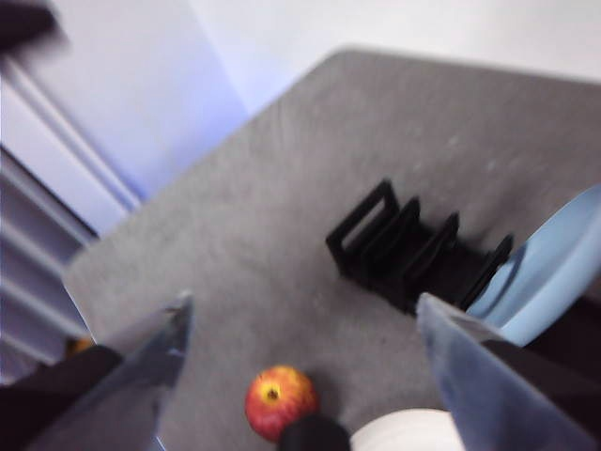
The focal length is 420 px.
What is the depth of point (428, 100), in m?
0.750
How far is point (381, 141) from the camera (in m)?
0.716
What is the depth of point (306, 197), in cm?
68.9
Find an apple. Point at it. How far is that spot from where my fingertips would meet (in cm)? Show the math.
Where the fingertips would meet: at (307, 306), depth ≈ 13.4 cm
Apple: at (280, 395), depth ≈ 41.8 cm
Forward = object depth - fingertip depth = 41.8 - 13.4 = 28.4 cm
Right of the fingertips ≈ -2.7 cm
Down from the fingertips ≈ 14.2 cm
Distance = √(forward² + right² + down²) = √(28.4² + (-2.7)² + 14.2²) = 31.9 cm
